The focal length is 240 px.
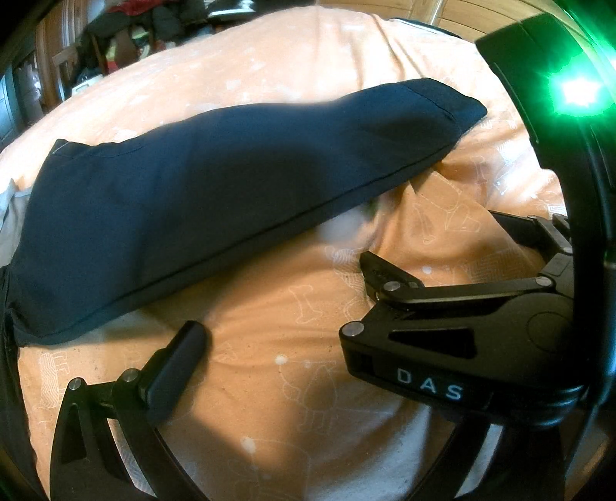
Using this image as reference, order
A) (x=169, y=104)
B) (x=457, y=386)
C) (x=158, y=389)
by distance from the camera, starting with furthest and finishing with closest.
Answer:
(x=169, y=104), (x=158, y=389), (x=457, y=386)

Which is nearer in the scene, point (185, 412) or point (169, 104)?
point (185, 412)

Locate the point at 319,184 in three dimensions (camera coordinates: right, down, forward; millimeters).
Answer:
(7, -37, 118)

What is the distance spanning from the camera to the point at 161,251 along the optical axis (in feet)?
0.347

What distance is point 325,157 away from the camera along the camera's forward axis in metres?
0.126

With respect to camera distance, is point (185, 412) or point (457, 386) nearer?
point (457, 386)

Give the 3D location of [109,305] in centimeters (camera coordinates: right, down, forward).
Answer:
(-10.6, 2.7, 9.3)

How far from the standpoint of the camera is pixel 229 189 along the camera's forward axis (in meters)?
0.120

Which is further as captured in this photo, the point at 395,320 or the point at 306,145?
the point at 306,145

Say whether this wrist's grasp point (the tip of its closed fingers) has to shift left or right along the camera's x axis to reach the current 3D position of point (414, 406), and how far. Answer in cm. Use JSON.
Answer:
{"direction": "right", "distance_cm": 5.0}

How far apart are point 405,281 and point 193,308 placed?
0.099 meters

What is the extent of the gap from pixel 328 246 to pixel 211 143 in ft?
0.343

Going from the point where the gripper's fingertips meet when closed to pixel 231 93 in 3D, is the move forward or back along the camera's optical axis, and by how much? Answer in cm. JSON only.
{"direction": "forward", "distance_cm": 6.2}

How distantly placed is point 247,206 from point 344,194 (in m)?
0.050

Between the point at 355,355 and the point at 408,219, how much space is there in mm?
78

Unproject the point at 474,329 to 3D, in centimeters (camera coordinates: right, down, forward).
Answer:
(4.5, 2.0, 4.9)

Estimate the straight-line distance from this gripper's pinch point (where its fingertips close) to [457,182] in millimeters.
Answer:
137

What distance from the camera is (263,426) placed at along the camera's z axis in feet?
0.258

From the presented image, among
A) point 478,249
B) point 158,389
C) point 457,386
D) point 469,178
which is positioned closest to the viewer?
point 457,386

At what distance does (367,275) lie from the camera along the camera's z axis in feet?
0.339

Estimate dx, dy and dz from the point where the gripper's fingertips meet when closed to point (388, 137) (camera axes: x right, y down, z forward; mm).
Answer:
(55, -113, 7)

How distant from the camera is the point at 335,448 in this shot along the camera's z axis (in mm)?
76

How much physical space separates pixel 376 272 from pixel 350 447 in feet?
0.261

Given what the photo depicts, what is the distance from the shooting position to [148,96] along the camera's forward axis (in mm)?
203

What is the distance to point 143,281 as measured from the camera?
0.324 ft

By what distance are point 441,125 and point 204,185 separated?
18.1 centimetres

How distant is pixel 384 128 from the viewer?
14.1 centimetres
